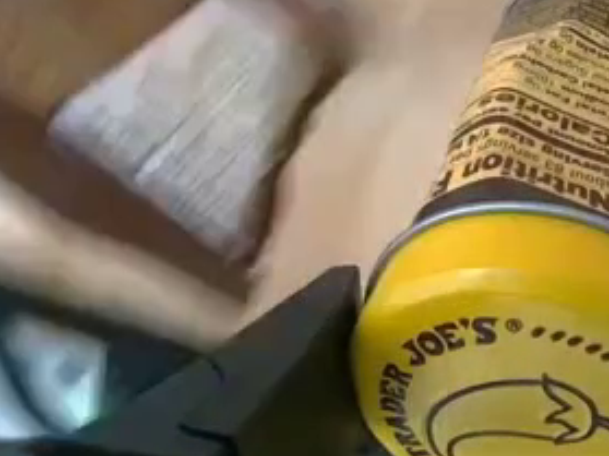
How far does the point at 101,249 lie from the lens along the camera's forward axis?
10.86 inches

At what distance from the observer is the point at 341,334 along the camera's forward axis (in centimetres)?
8.8

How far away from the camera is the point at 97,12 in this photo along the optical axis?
22.9 centimetres

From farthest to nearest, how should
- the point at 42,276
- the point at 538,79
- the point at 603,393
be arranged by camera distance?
the point at 42,276 > the point at 538,79 > the point at 603,393

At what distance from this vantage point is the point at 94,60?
237 millimetres

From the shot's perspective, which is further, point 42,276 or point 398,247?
point 42,276

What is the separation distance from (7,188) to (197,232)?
2.66 inches

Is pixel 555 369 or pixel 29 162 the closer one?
pixel 555 369

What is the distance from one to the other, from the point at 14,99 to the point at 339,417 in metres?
0.20

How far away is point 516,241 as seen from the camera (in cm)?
7.7

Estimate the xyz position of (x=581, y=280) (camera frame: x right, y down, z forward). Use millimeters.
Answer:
(30, 6, 73)

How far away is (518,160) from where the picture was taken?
0.286 feet

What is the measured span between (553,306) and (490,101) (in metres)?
0.04

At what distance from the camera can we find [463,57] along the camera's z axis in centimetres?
20.6

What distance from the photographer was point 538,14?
124mm

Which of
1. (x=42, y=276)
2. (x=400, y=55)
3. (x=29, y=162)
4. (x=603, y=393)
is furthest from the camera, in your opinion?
(x=42, y=276)

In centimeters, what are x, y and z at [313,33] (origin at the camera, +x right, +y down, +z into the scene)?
(0.3, -5.9, 21.4)

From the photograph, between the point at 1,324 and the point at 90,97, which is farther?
the point at 1,324

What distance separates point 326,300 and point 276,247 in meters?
0.17

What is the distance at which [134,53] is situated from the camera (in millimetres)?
233

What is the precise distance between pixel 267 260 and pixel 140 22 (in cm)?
9.0

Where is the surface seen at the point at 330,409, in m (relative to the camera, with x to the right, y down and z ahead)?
(0.004, 0.021, 0.086)

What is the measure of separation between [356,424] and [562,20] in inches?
3.01
